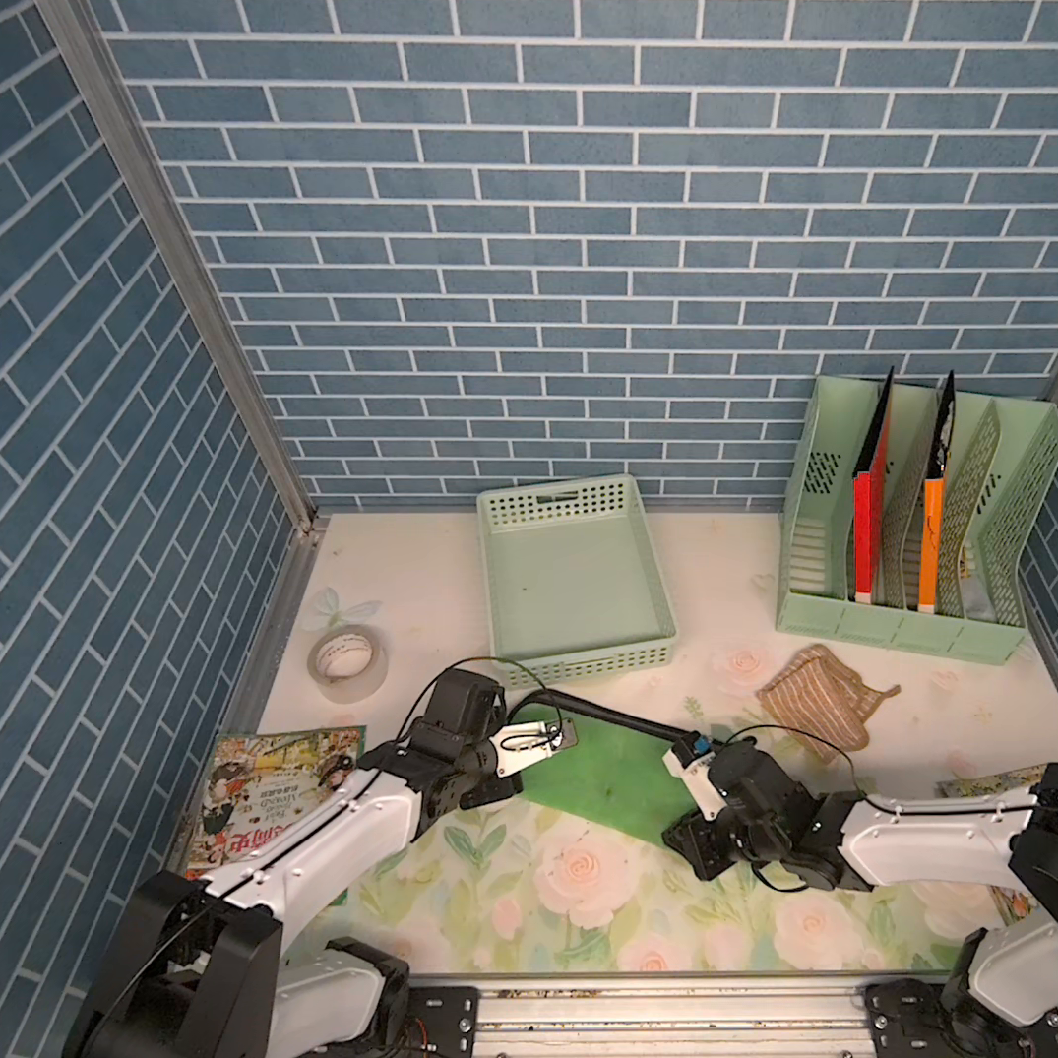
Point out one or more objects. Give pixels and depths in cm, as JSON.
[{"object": "red folder", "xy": [867, 495], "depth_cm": 88.8}, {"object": "orange folder", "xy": [935, 481], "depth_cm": 84.7}, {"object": "green plastic basket", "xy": [574, 590], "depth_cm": 112.7}, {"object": "roll of clear tape", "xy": [349, 664], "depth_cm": 103.0}, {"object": "green file organizer", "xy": [924, 505], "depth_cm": 86.7}]
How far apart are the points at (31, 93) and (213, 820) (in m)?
0.781
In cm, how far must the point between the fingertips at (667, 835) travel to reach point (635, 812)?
4.7
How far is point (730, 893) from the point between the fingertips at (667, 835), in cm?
9.6
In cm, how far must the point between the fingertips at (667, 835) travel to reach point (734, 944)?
13.7
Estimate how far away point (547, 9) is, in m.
0.731
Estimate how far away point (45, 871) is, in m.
0.703
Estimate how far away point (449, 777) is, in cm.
65.4
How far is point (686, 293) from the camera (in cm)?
96.4
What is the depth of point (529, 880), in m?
0.849
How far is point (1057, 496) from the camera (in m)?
1.101
